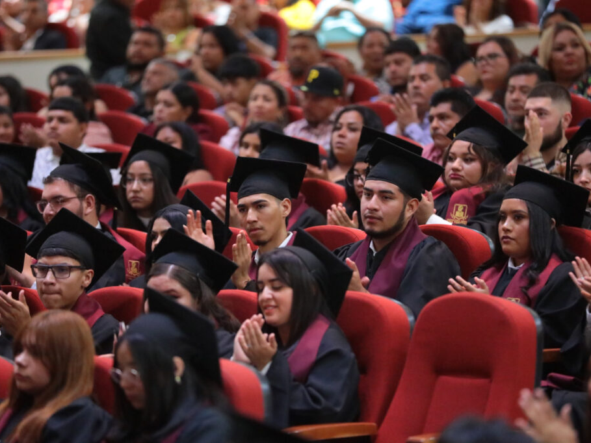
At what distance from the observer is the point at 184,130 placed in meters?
11.6

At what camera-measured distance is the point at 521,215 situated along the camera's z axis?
6.97 metres

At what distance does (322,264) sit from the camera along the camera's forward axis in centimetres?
624

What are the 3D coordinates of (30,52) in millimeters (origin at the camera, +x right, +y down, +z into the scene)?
(-2698, -1727, 18538)

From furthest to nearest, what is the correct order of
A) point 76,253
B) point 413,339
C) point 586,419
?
point 76,253 → point 413,339 → point 586,419

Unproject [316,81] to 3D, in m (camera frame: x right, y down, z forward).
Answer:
(0.14, -0.96, 12.47)

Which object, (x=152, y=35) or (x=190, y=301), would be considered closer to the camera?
(x=190, y=301)

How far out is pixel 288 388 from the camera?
5.78 meters

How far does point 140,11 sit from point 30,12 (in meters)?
1.52

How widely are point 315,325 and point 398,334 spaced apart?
0.28 metres

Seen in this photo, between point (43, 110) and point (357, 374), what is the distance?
1002cm

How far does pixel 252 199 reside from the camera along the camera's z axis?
8.10 metres

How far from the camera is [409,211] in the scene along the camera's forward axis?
7.42 meters

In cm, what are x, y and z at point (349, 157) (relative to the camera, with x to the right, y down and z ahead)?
(32, -39, 1095)

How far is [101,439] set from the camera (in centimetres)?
555

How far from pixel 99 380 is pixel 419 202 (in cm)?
218

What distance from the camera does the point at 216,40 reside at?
1611 centimetres

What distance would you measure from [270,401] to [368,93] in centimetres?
953

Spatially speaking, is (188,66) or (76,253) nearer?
(76,253)

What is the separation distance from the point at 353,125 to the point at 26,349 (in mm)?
5341

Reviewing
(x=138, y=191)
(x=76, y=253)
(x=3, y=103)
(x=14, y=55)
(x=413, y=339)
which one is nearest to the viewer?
(x=413, y=339)

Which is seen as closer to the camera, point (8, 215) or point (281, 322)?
point (281, 322)

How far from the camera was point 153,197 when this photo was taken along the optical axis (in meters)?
9.93
